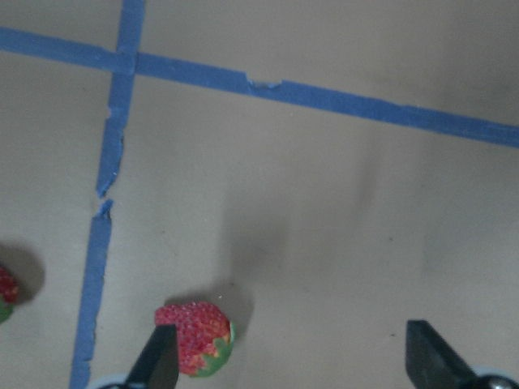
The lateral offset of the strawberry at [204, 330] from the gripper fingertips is 3.7 cm to the left.
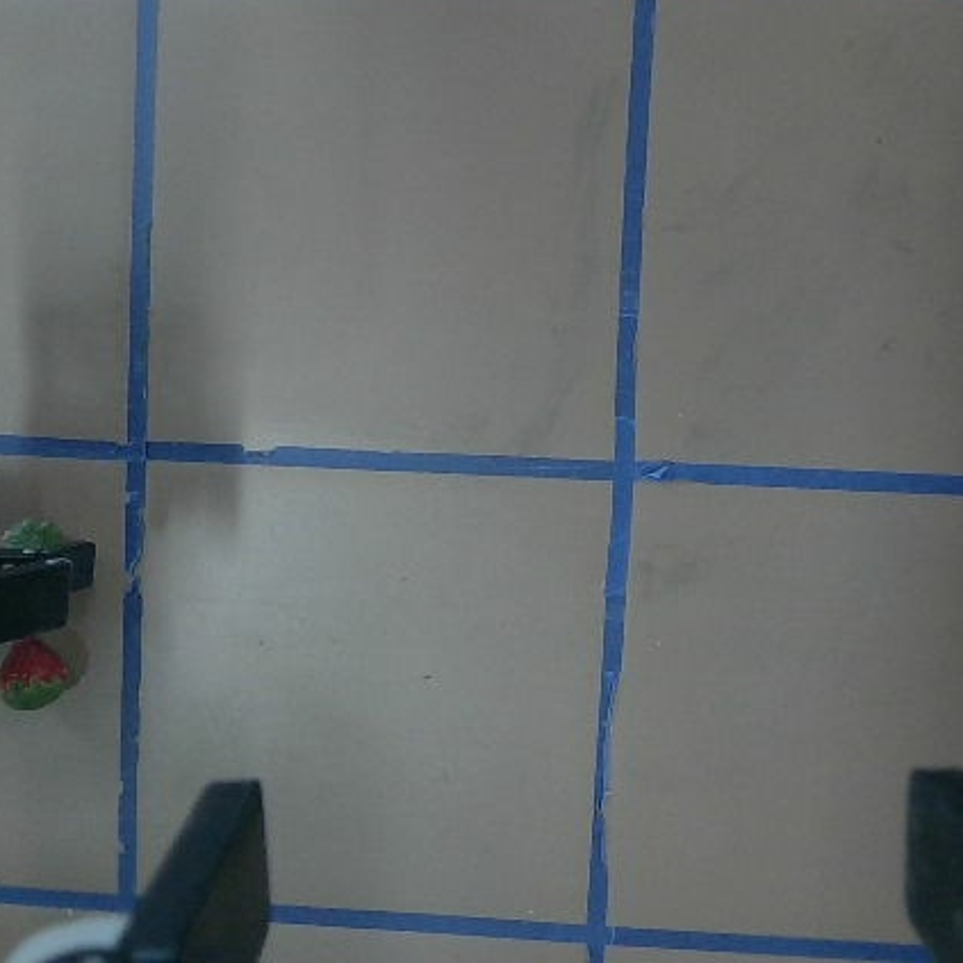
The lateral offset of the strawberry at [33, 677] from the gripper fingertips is 24.4 cm to the left.
